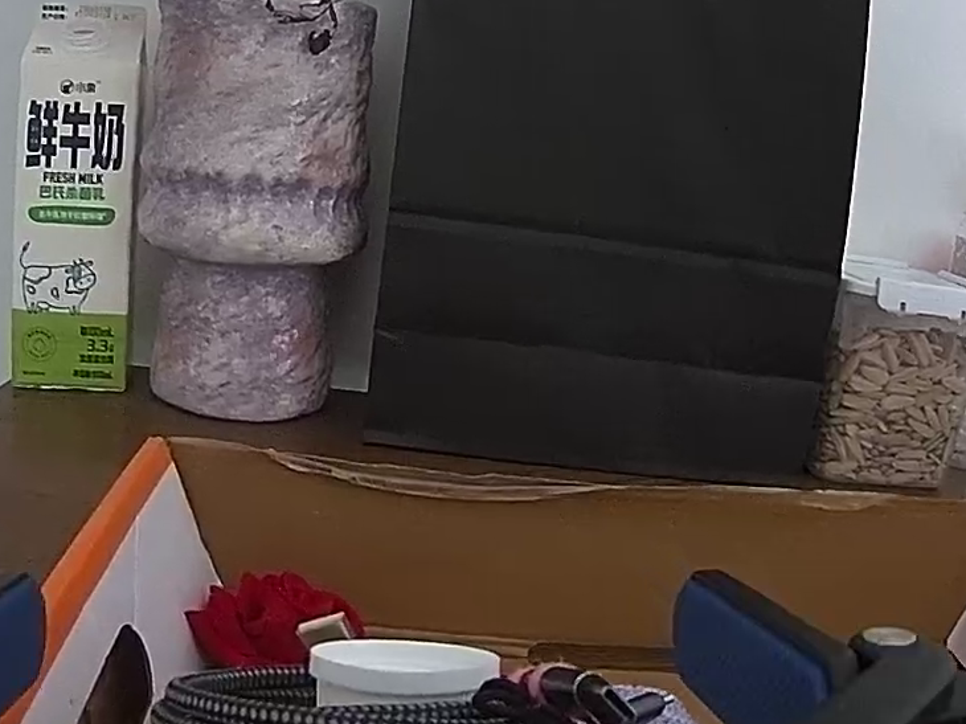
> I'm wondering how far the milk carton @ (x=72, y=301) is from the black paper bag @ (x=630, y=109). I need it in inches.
Roughly 13.4in
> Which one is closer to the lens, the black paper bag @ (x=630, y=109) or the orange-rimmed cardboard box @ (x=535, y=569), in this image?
The orange-rimmed cardboard box
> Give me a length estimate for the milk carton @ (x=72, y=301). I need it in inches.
Roughly 9.2in
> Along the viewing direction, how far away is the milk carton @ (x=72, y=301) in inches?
Roughly 22.7in
